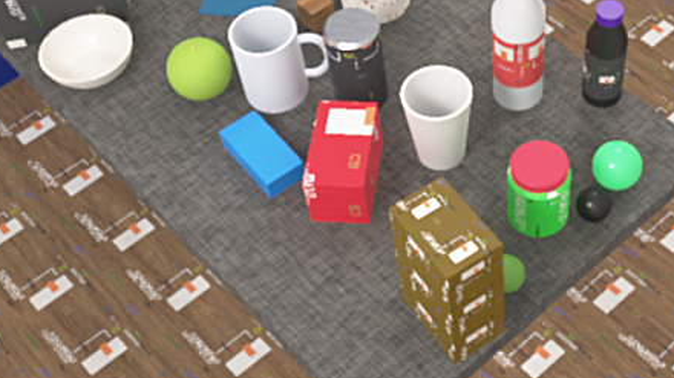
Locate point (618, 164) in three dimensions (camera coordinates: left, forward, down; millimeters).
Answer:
(-308, 1167, -27)

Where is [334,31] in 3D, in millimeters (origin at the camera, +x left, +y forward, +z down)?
(2, 1240, -179)

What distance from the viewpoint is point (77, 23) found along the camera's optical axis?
142.7 cm

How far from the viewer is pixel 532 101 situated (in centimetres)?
128.8

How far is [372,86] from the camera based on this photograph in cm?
128.4

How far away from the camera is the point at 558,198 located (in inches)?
44.36

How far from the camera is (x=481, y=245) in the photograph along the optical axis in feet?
3.238

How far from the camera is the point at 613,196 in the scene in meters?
1.203

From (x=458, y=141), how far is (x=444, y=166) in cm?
4.4

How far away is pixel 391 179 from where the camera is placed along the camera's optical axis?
4.128ft

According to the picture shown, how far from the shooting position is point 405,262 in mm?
1075
